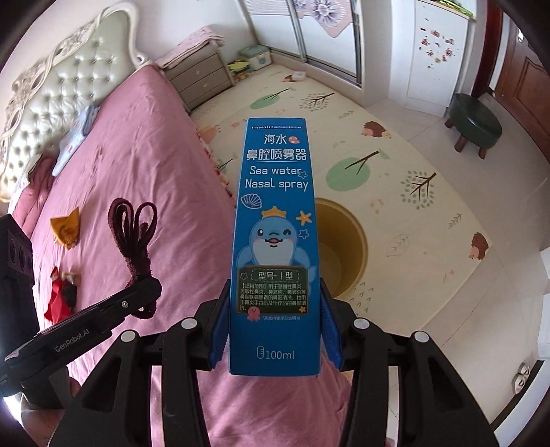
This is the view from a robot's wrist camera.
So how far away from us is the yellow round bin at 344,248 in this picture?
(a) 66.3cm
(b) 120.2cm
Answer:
a
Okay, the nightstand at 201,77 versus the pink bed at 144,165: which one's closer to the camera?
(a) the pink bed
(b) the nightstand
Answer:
a
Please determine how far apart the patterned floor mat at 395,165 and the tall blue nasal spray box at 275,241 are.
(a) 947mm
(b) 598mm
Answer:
a
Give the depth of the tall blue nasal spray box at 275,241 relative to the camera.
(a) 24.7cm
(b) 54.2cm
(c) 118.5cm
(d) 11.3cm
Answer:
d
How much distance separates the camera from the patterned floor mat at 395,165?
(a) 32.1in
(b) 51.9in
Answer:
a
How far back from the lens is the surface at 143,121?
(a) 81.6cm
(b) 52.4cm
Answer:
b
